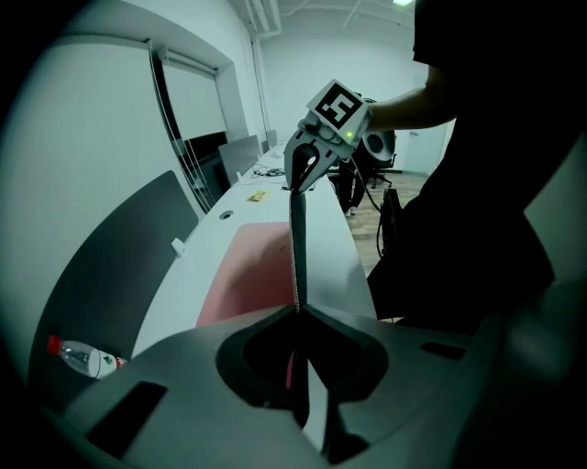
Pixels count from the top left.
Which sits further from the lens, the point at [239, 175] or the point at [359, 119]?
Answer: The point at [239, 175].
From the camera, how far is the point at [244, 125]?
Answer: About 106.9 cm.
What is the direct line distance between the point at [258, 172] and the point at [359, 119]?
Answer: About 88.7 cm.
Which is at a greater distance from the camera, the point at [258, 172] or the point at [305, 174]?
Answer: The point at [258, 172].
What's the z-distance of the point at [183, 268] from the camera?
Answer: About 37.1 cm.
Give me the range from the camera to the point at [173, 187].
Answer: About 37.6 cm.
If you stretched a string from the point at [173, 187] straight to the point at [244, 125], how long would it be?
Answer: About 113.4 cm.
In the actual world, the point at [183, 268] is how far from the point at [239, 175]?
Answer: About 68.9 cm.
